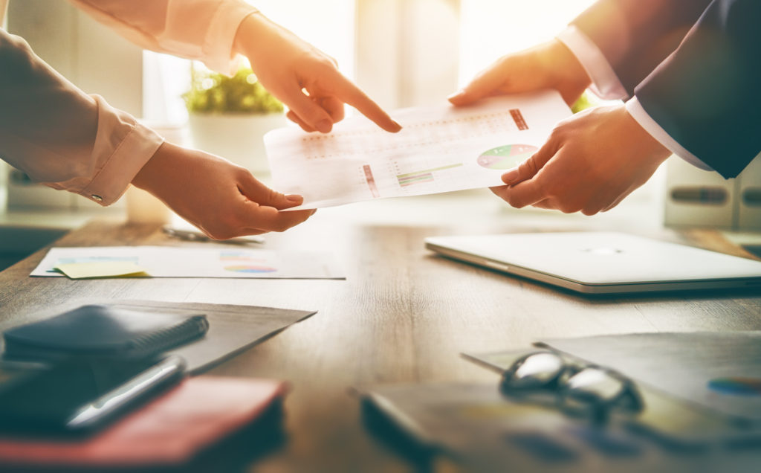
Tell me how far into the scene the yellow sticky note at (101, 270) sits, measured from the camera. In cm, please. Reply in plain English. About 100.5 cm from the camera.
If I'm looking through this camera, how far away is the white paper on desk at (201, 262)? In cm, please. Reply in plain English. 106.4 cm from the camera.
How long does the white plant pot at (235, 137) measure from end to end? In cm, please. Reply in plain English. Looks like 15.2 cm.
